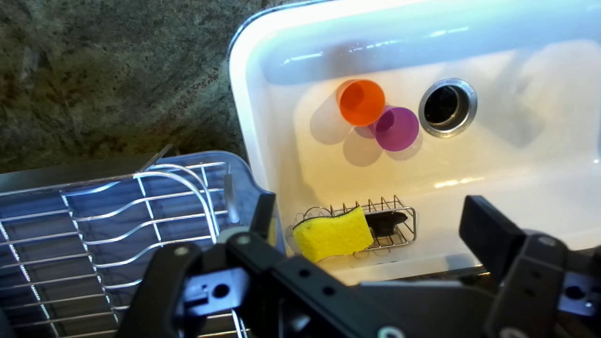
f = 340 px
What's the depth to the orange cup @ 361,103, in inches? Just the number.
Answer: 23.2
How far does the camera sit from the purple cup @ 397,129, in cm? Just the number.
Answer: 61.2
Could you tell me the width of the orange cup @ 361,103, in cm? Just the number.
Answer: 7.7
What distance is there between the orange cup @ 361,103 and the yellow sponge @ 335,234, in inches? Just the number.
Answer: 9.0
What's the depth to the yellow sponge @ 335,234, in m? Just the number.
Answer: 0.547
